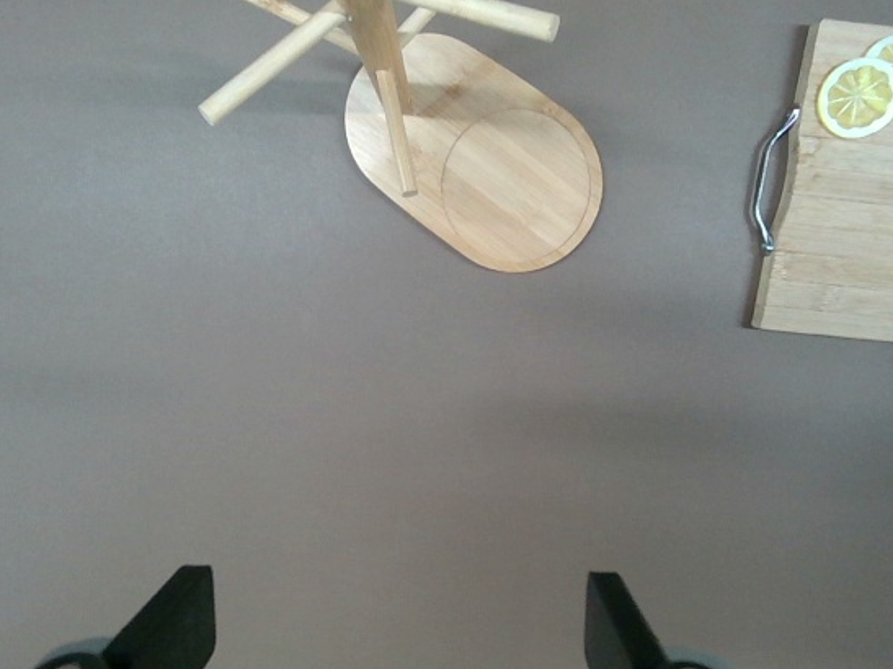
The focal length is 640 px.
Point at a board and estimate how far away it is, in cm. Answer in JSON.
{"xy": [862, 201], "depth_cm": 50.3}
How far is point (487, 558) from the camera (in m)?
0.581
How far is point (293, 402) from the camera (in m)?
0.551
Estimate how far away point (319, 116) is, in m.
0.505
